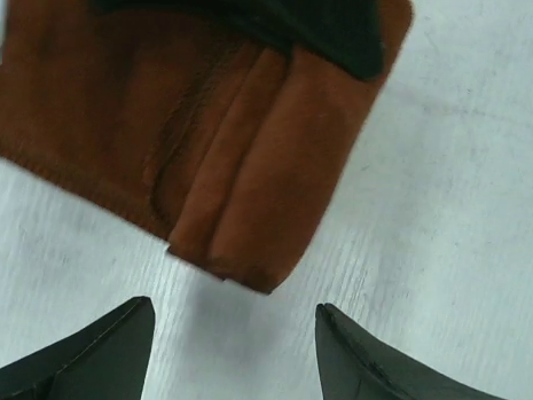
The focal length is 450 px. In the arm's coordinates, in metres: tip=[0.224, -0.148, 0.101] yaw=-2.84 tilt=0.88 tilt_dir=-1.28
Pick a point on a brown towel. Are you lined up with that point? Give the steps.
Brown towel: pixel (212, 140)
Spot straight below the gripper: (237, 290)
Error right in the picture ≈ -0.012 m
Error up in the picture ≈ 0.073 m
Picture right, in the arm's axes = (cos(yaw), sin(yaw)) = (cos(-2.84), sin(-2.84)) = (-0.955, -0.297)
Picture up, in the arm's axes = (-sin(yaw), cos(yaw)) = (0.297, -0.955)
Move = error right · picture right + error up · picture up = -0.012 · (-0.955, -0.297) + 0.073 · (0.297, -0.955) = (0.033, -0.066) m
Goal = tip + move = (0.224, -0.148) + (0.033, -0.066) = (0.257, -0.214) m
Distance to move = √(0.033² + (-0.066)²) = 0.074 m
Lined up (within 0.02 m)? 0.074 ≥ 0.02, so no
